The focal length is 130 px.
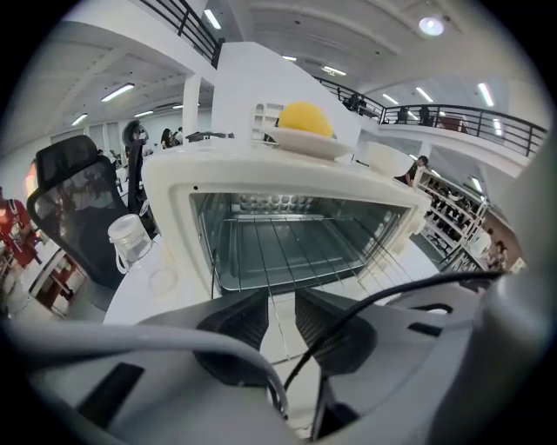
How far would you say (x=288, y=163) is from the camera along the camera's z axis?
0.269 feet

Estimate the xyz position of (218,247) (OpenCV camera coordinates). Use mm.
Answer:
(-96, 37, 194)

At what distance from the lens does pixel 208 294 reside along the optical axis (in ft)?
0.500

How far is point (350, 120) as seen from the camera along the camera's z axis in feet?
9.065

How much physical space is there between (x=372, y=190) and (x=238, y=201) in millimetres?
321

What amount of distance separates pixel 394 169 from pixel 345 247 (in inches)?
8.54

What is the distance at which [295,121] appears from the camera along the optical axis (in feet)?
0.287

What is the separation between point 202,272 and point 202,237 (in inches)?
1.69

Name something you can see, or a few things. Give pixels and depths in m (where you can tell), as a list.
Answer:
- wire rack (287,244)
- dark baking tray (229,275): 0.200 m

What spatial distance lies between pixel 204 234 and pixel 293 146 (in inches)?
4.72

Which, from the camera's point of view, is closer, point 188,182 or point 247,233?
point 188,182

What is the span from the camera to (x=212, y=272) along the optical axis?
0.465 ft

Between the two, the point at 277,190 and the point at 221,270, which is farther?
the point at 221,270

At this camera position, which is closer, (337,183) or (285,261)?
(337,183)

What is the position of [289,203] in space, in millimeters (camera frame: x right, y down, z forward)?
(30, -62, 407)

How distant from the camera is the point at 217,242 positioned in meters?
0.183

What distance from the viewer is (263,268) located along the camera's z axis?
24.5 centimetres

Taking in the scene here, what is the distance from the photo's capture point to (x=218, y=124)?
8.756 feet
